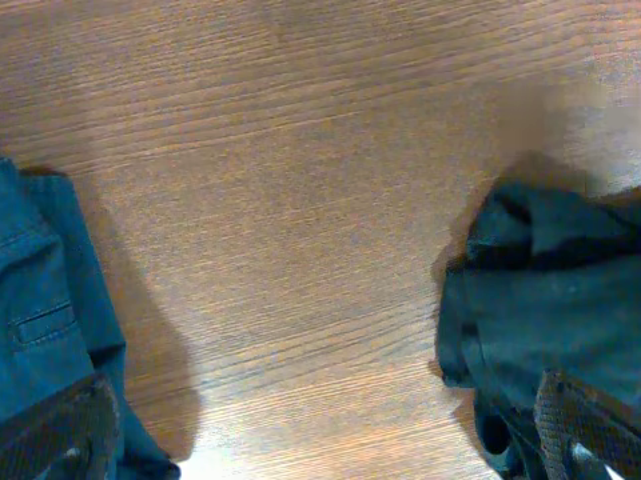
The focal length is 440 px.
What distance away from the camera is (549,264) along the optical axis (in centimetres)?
29.3

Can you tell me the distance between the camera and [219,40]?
0.271 meters

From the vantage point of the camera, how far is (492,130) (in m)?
0.282

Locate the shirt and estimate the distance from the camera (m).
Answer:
(608, 294), 0.292 m

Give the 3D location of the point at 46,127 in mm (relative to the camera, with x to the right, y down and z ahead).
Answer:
(-174, -72, 277)

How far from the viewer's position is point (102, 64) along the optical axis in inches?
10.72

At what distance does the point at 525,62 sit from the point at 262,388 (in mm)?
282

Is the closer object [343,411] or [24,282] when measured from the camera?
[24,282]

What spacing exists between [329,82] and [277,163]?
6.1cm

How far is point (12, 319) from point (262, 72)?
20.2cm

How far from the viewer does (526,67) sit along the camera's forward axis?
27.6 cm

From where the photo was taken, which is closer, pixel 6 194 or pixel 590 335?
pixel 6 194

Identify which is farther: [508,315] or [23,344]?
[508,315]

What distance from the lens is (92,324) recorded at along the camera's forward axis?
0.915 feet

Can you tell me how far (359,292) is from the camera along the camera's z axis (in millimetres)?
297

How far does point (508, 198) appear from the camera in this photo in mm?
288

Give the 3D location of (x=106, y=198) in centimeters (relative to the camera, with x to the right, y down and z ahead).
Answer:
(-13.9, -2.7, 28.4)

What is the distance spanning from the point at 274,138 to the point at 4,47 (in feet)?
0.571
